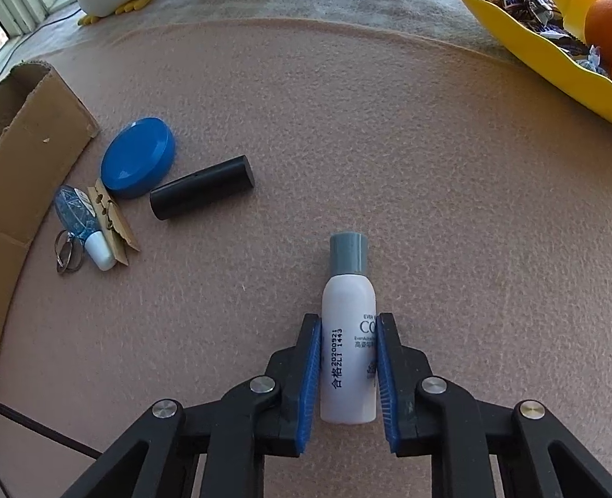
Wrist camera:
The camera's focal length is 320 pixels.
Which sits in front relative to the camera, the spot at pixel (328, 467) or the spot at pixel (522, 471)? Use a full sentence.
Checking the spot at pixel (328, 467) against the spot at pixel (522, 471), the one with less depth is the spot at pixel (522, 471).

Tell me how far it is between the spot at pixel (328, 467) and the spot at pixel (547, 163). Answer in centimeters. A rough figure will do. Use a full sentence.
Measured in 3D, the distance from the spot at pixel (328, 467) to the spot at pixel (547, 163) is 19 cm.

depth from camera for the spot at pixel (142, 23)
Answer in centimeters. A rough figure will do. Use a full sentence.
The depth of the spot at pixel (142, 23) is 25 cm.

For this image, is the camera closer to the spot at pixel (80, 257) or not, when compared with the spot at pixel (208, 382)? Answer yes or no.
no

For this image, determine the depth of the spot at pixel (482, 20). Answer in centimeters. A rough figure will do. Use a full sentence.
As far as I can tell, the spot at pixel (482, 20) is 14 cm from the camera.

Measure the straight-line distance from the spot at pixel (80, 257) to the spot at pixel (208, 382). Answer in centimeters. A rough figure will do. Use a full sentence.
Measured point to point, the spot at pixel (80, 257) and the spot at pixel (208, 382) are 11 cm apart.

